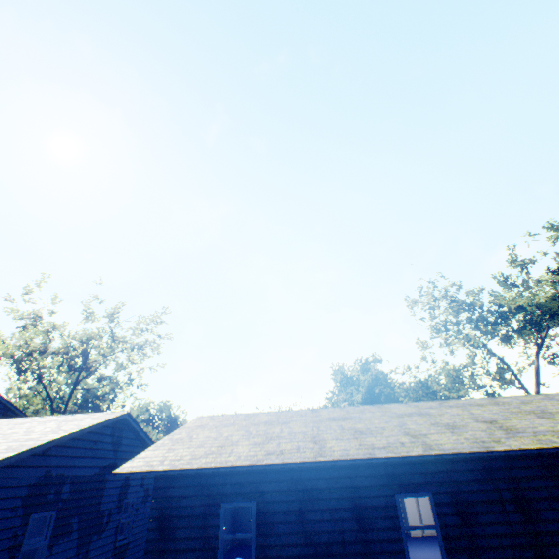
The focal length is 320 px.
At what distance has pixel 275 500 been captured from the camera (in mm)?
8952

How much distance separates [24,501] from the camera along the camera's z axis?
895 centimetres

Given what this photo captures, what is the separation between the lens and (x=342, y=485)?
8.94 metres

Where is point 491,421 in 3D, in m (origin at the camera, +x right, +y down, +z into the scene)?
(7.18, 4.88, 10.32)

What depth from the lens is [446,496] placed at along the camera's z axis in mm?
8530

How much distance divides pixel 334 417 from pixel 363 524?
4.53 meters

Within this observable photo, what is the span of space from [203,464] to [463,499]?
7291 mm

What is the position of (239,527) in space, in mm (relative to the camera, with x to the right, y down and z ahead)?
(-2105, 13457, 16683)

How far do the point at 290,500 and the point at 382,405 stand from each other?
708 centimetres

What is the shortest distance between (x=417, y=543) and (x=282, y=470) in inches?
408

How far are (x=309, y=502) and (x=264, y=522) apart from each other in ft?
4.45

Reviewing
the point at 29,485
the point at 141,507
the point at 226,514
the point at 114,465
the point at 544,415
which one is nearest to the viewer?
the point at 29,485

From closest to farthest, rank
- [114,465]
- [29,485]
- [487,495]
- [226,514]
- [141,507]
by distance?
[487,495], [29,485], [114,465], [141,507], [226,514]

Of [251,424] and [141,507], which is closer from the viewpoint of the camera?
[251,424]

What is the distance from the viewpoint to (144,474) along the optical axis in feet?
28.2

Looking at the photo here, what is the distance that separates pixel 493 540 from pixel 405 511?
10.3 meters

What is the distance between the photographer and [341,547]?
8.22 m

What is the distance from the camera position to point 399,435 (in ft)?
31.7

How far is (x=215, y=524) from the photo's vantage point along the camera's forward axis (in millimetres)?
8812

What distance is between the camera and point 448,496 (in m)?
8.52

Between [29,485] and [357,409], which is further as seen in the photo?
[357,409]

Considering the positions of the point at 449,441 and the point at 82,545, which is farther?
the point at 82,545

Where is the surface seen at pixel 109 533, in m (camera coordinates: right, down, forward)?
(-6.60, 9.97, 12.24)
